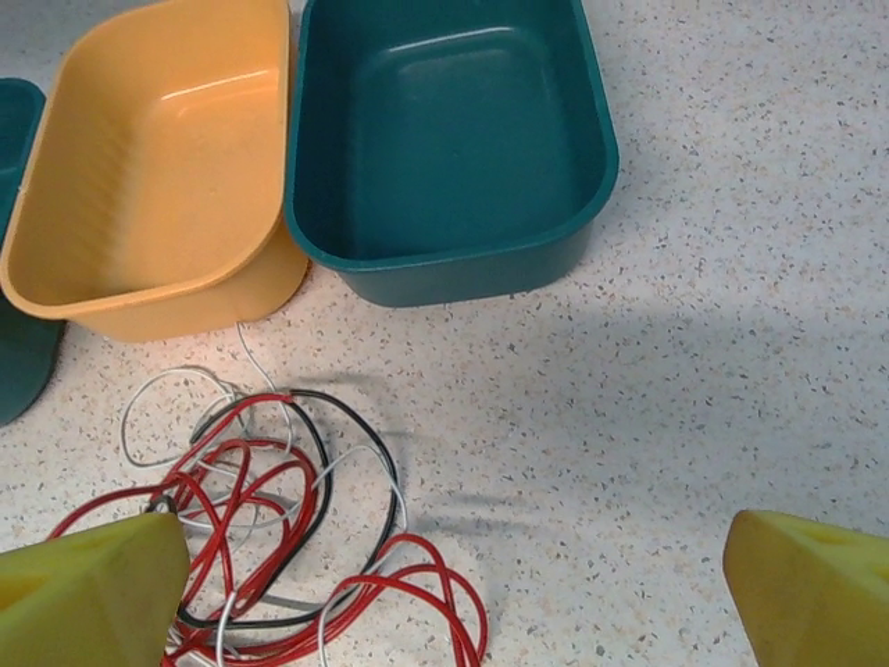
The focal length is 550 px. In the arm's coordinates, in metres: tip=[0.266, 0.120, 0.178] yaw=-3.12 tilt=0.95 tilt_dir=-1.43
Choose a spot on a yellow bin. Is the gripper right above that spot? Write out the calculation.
Yellow bin: at (146, 235)
Going straight down, the gripper lands at: (517, 588)
Error right in the picture: about -0.234 m
Error up in the picture: about 0.220 m
Picture right, in the arm's axes = (cos(yaw), sin(yaw)) = (cos(-3.12), sin(-3.12)) = (-1.000, -0.022)
Picture up, in the arm's axes = (-sin(yaw), cos(yaw)) = (0.022, -1.000)
Move = error right * picture right + error up * picture up = -0.234 * (-1.000, -0.022) + 0.220 * (0.022, -1.000) = (0.239, -0.215) m
Goal = tip + move = (0.266, 0.120) + (0.239, -0.215) = (0.505, -0.095) m
Length of the move = sqrt(0.239^2 + (-0.215)^2) = 0.321 m
Lined up (within 0.02 m)? 0.321 >= 0.02, so no
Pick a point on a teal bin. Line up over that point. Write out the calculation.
Teal bin: at (452, 160)
Going straight down, the gripper lands at: (517, 588)
Error right in the picture: about -0.024 m
Error up in the picture: about 0.249 m
Picture right, in the arm's axes = (cos(yaw), sin(yaw)) = (cos(-3.12), sin(-3.12)) = (-1.000, -0.022)
Picture up, in the arm's axes = (-sin(yaw), cos(yaw)) = (0.022, -1.000)
Move = error right * picture right + error up * picture up = -0.024 * (-1.000, -0.022) + 0.249 * (0.022, -1.000) = (0.029, -0.248) m
Goal = tip + move = (0.266, 0.120) + (0.029, -0.248) = (0.295, -0.128) m
Length of the move = sqrt(0.029^2 + (-0.248)^2) = 0.250 m
Lined up before the move (within 0.02 m)? 0.250 >= 0.02, so no
